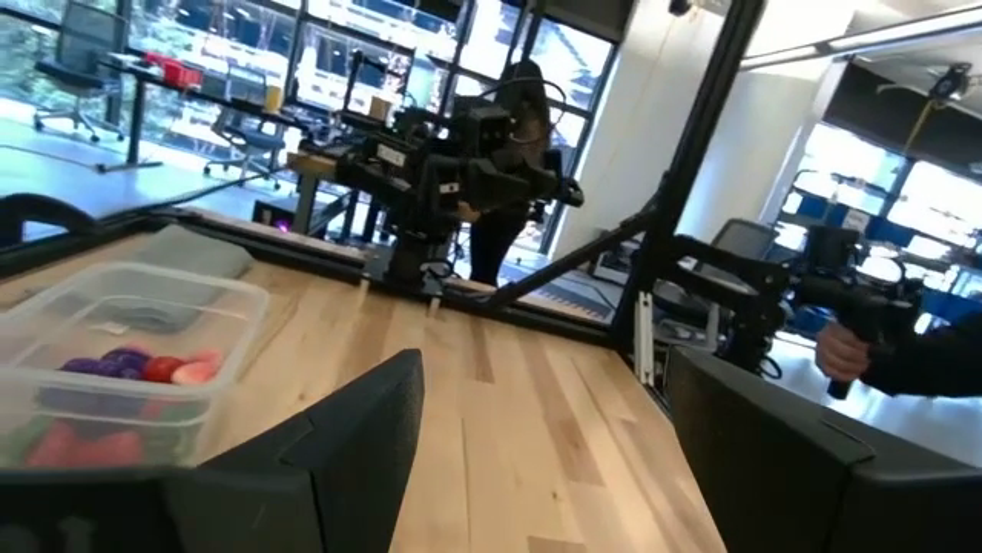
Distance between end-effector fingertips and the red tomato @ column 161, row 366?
about 0.336 meters
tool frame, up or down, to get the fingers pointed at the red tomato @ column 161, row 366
down
